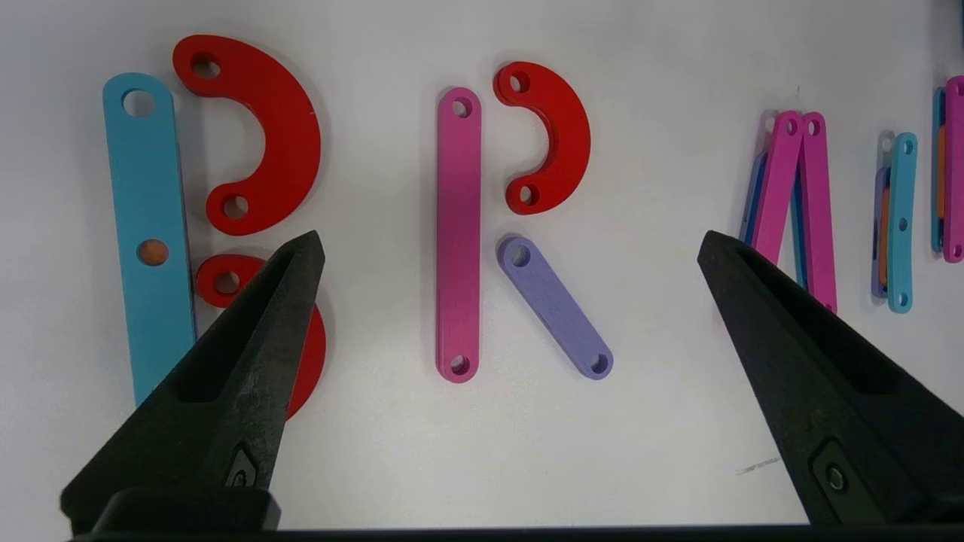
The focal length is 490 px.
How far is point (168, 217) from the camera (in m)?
0.169
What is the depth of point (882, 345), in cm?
33.9
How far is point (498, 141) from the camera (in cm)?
22.5
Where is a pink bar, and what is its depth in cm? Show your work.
Location: (460, 125)
Edge pixels: (457, 382), (459, 88)
Apparent size = √((459 − 457)² + (382 − 88)²) = 294 px
Real size ≈ 12.9 cm
Depth = focal length × real size ÷ apparent size = 490 × 12.9 ÷ 294 = 21.5 cm
